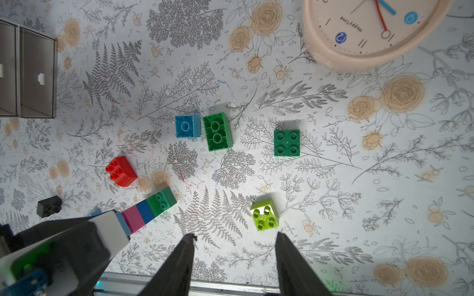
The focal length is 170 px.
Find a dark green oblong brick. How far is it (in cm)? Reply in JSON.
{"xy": [218, 132], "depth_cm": 23.4}
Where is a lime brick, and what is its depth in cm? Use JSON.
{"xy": [264, 215], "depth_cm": 23.1}
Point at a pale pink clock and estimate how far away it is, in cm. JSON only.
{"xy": [371, 31], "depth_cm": 16.6}
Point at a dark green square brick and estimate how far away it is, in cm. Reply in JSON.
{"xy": [286, 142], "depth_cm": 21.0}
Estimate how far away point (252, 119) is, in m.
0.24
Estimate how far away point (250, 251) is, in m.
0.27
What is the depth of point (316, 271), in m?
0.24
